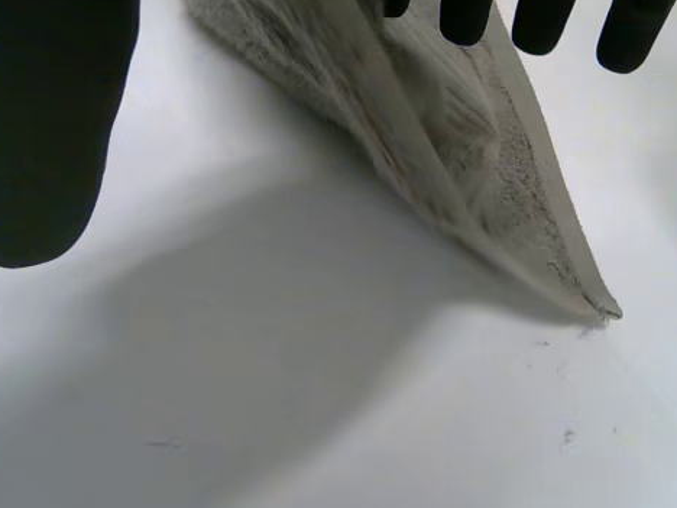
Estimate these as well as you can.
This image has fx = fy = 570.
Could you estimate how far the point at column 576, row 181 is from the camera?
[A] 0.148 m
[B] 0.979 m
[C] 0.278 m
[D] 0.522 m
[C] 0.278 m
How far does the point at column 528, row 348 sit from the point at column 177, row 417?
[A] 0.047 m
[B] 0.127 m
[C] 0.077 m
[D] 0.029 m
[B] 0.127 m
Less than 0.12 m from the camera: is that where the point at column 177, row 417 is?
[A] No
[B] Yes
[A] No
